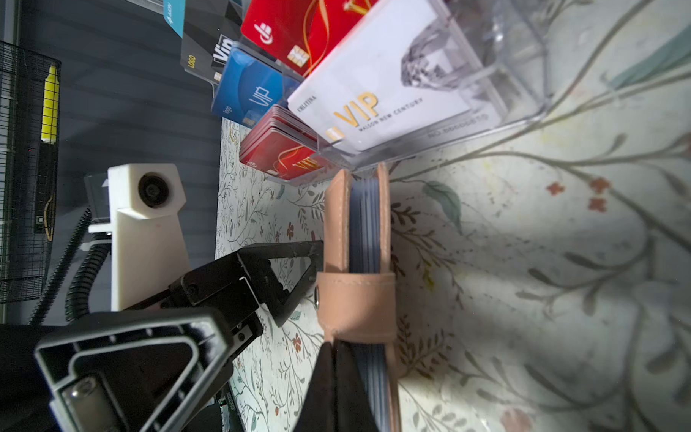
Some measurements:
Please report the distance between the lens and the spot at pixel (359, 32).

about 3.3 inches

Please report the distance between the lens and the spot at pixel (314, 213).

about 8.4 inches

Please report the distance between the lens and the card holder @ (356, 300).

about 3.6 inches

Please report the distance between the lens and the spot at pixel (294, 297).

about 7.7 inches

